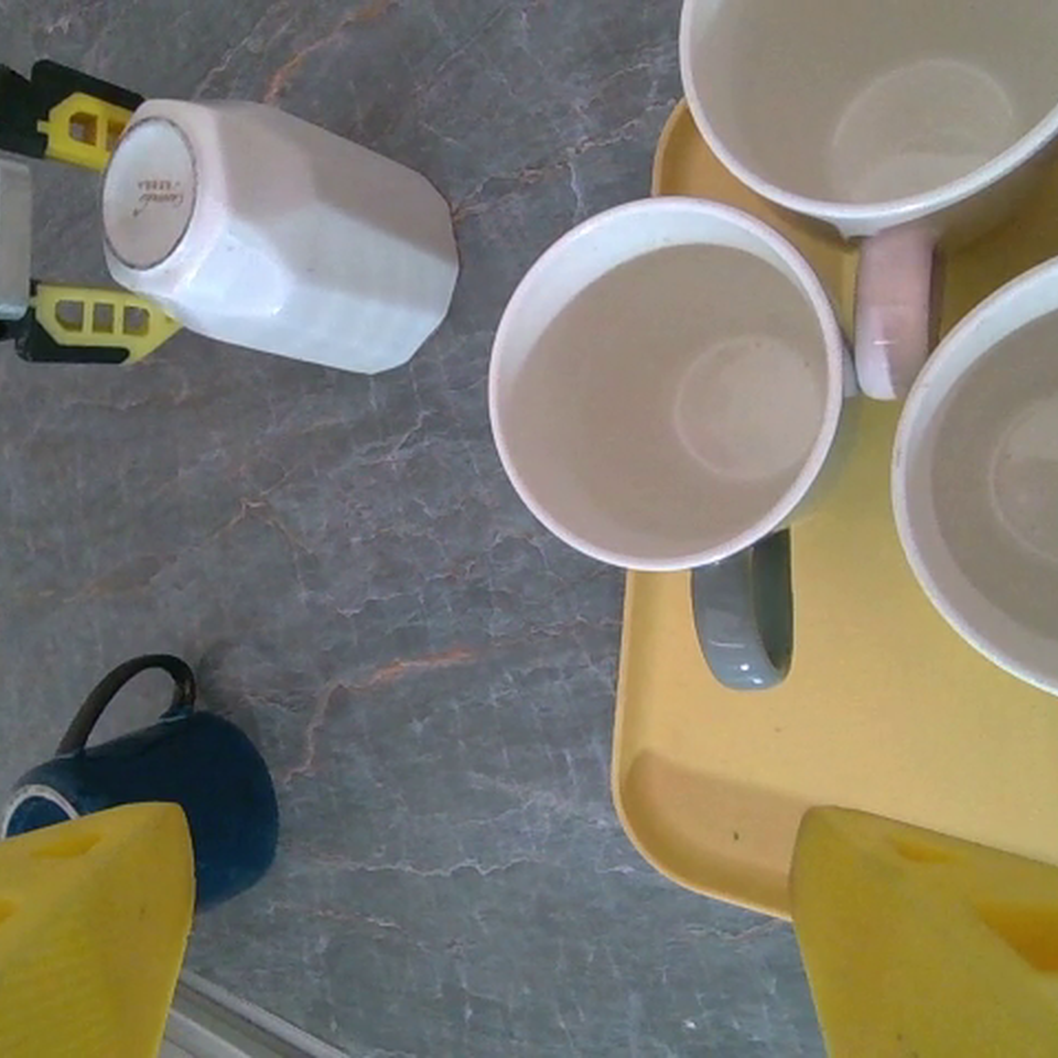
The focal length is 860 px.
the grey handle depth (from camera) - 197 millimetres.
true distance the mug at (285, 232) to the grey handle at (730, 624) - 176 millimetres.
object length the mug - 125 millimetres.
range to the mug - 263 millimetres.
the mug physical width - 75 millimetres.
